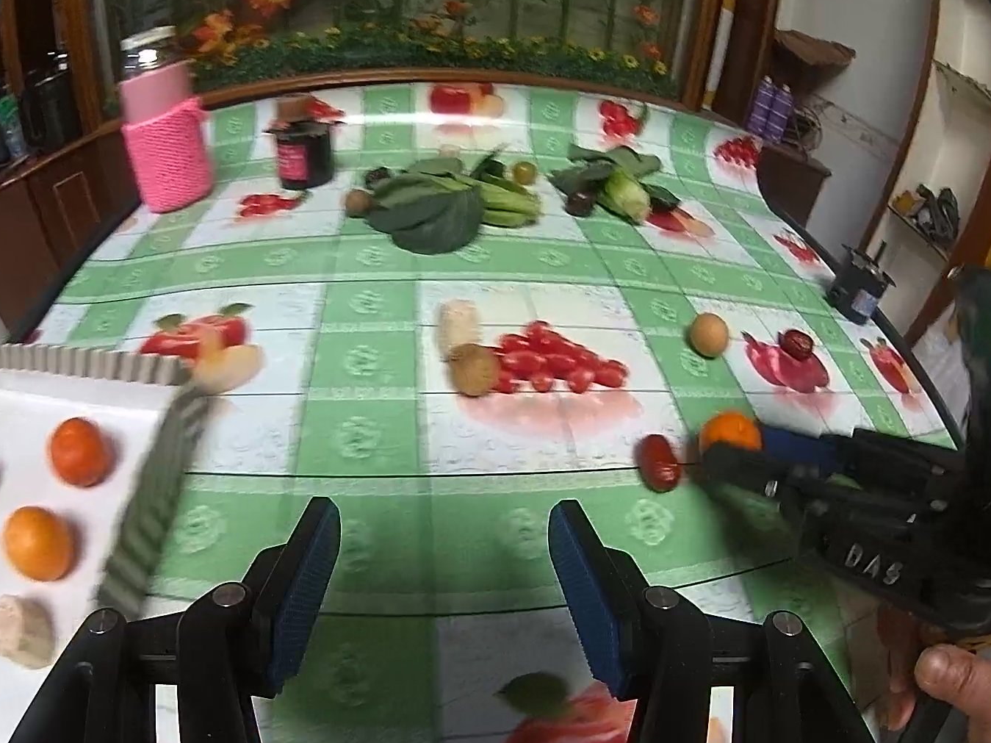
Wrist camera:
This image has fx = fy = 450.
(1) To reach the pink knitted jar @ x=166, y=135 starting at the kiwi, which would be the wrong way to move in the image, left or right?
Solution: right
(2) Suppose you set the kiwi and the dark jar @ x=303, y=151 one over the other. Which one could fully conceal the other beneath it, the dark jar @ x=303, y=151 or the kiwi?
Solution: the dark jar
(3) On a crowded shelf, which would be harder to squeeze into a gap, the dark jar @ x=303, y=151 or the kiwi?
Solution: the dark jar
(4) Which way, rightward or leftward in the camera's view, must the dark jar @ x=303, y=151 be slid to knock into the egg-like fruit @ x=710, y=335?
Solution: rightward
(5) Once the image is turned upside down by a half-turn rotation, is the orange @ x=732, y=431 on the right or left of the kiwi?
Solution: left
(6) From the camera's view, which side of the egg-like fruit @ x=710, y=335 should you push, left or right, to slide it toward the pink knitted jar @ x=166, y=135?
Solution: right
